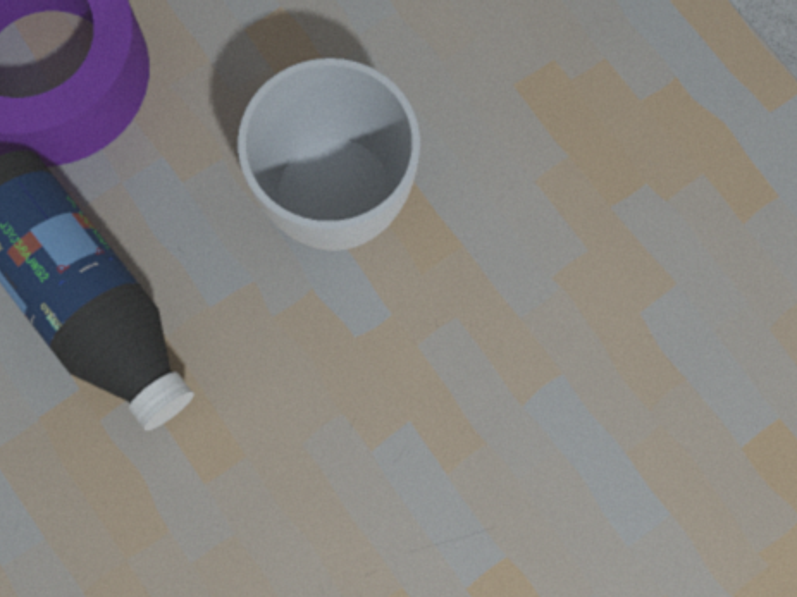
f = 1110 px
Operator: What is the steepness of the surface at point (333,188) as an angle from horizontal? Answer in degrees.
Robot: 0 deg
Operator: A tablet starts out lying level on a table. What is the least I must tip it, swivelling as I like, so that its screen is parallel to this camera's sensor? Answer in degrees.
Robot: 14 deg
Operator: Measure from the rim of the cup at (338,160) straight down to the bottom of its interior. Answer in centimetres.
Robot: 7 cm
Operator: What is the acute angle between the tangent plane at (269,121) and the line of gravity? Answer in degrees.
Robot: 6 deg
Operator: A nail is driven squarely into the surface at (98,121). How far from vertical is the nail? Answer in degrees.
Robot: 90 deg
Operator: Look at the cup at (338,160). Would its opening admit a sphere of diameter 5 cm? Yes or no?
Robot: Yes
